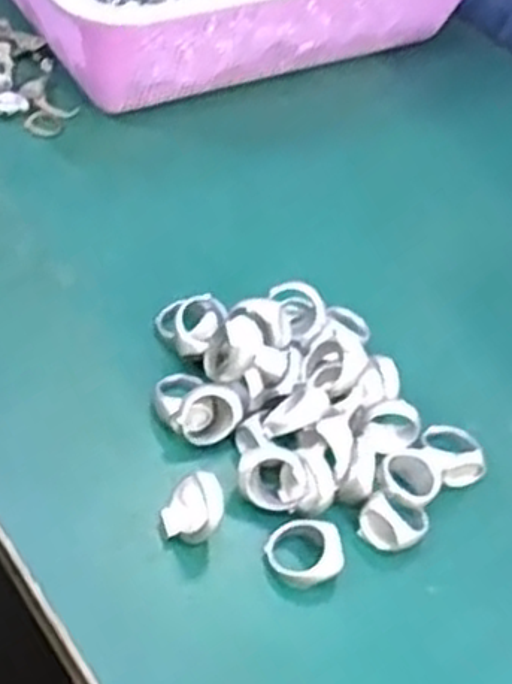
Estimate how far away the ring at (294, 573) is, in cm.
36.0
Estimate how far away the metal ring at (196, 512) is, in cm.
36.2
